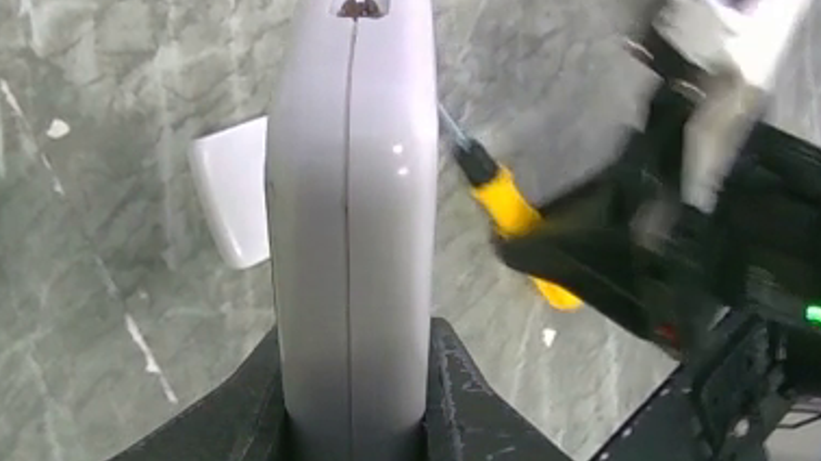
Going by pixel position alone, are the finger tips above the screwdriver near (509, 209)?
No
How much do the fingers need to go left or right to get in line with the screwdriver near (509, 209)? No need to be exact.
Right by 47 millimeters
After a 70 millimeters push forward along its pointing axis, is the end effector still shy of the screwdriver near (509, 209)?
Yes
